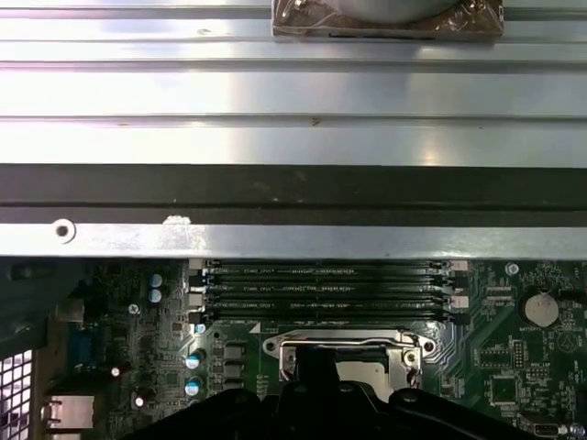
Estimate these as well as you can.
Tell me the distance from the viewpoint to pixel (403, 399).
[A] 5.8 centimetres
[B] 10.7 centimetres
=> B
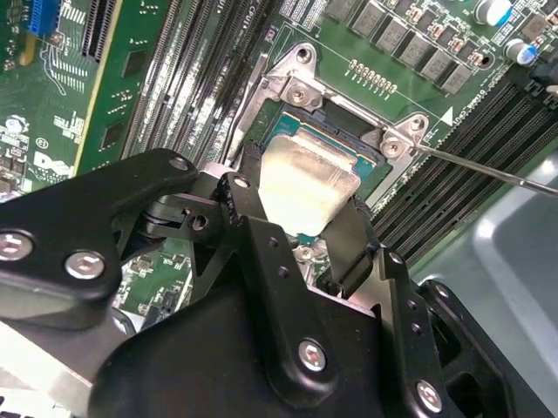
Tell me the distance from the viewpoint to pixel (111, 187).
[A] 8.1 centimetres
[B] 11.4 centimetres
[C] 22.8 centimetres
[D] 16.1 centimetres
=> A
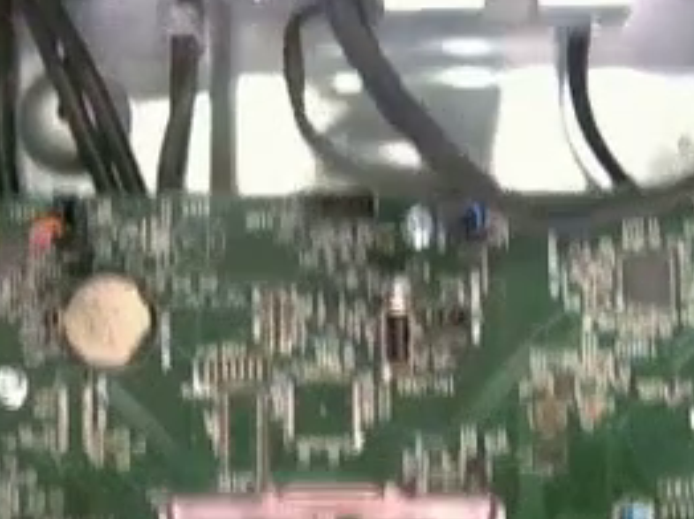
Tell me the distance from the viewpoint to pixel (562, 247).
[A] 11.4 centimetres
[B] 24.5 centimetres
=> B
